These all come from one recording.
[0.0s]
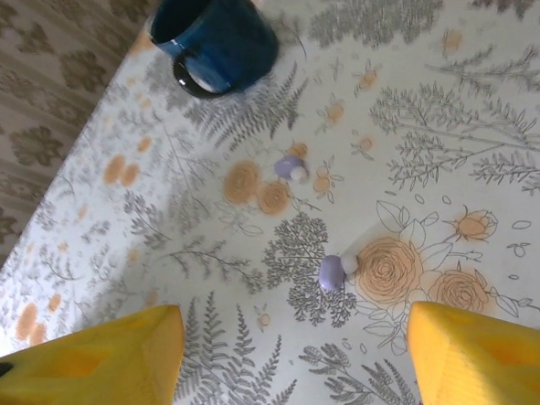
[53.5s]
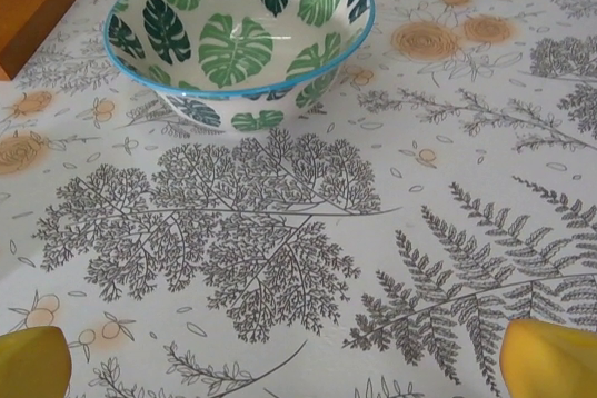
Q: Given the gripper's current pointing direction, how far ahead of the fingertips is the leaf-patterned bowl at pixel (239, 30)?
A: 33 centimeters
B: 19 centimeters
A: B
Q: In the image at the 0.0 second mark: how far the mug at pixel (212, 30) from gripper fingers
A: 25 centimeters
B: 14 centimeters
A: A
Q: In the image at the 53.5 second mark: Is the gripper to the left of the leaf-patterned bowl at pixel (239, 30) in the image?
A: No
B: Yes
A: A
